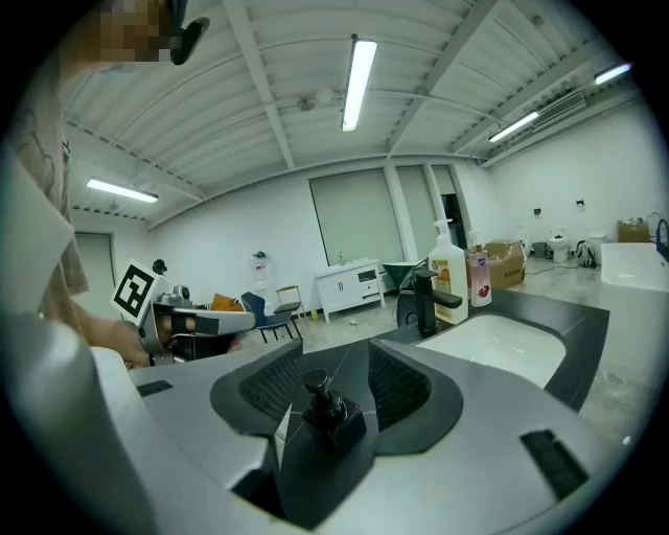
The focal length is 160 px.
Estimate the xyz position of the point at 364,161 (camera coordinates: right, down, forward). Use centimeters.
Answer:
(59.2, -208.8, 281.6)

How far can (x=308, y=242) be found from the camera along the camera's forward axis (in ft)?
9.267

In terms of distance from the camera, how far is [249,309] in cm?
159.7

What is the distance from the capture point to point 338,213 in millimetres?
2936

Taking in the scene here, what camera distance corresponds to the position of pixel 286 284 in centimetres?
279.4

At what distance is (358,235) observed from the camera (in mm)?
2980

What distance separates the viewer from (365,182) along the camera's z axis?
2.958 metres

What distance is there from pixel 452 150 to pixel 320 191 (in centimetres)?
316.0

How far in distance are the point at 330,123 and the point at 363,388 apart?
110.12 inches

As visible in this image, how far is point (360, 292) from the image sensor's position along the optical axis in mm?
2415

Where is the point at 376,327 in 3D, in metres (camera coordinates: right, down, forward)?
(0.539, 0.799, 1.914)

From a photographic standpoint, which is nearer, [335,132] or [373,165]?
[335,132]

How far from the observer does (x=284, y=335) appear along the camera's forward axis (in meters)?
2.175

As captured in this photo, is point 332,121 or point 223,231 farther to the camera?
point 223,231

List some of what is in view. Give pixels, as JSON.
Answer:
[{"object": "bottle", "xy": [337, 417]}]

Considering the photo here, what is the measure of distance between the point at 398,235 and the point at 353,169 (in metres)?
1.596

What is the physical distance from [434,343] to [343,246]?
2.668 metres

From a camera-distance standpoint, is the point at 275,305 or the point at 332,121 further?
the point at 275,305
